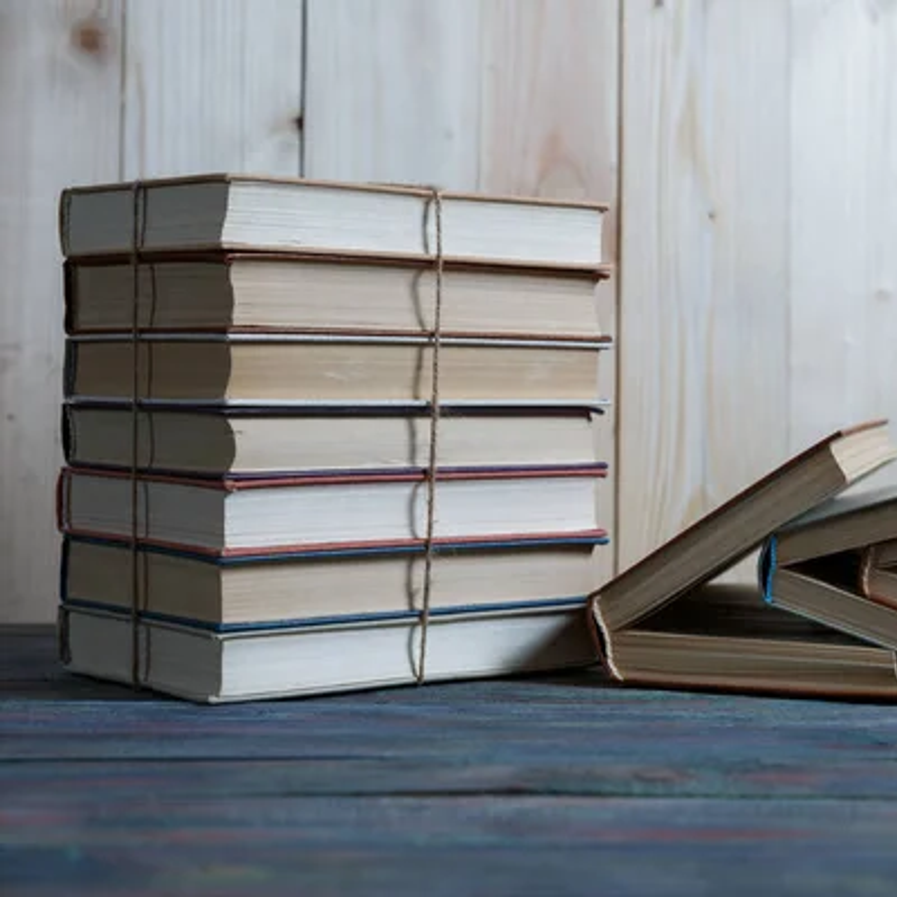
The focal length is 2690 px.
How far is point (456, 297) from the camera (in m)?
1.16
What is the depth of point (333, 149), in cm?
141.5
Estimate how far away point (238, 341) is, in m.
1.11
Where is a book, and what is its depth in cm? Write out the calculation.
Pixel: (326, 436)
Opposite edges: (66, 449), (604, 404)
Span in pixels = sqrt((604 - 66)^2 + (449 - 404)^2) = 540 px
True span: about 23.0 cm
Distance = focal length * true span / span in pixels = 2690 * 23.0 / 540 = 114.6 cm
